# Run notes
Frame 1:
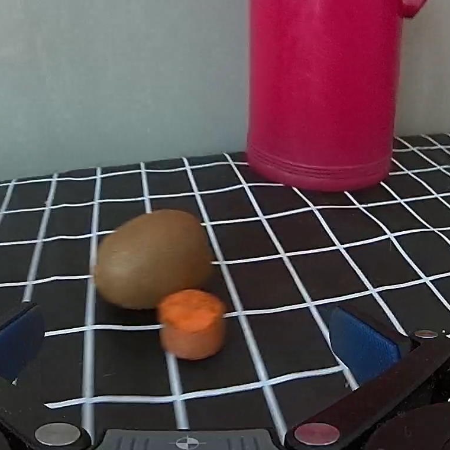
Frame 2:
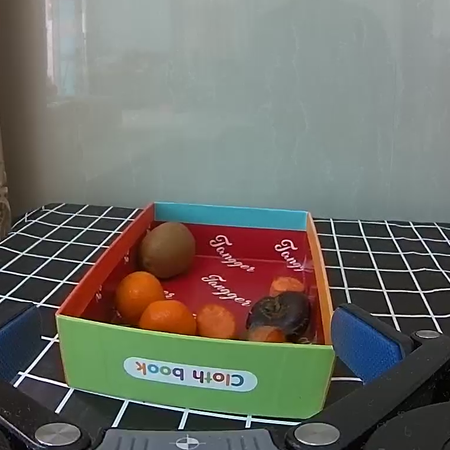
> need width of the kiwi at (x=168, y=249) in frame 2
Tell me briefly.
The kiwi at (x=168, y=249) in frame 2: about 56 millimetres.
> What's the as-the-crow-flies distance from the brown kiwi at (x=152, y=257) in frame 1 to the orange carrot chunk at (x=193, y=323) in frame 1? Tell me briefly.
Estimated: 38 millimetres.
